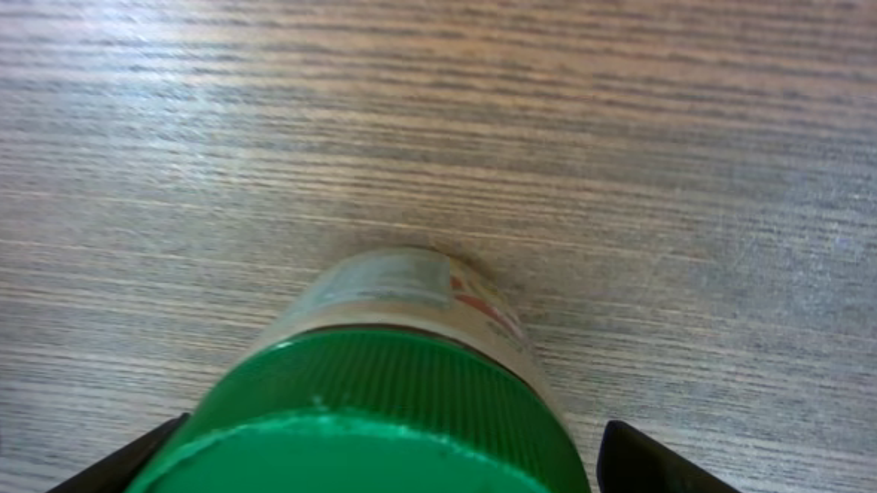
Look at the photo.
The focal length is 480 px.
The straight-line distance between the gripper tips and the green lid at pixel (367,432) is 44 mm.
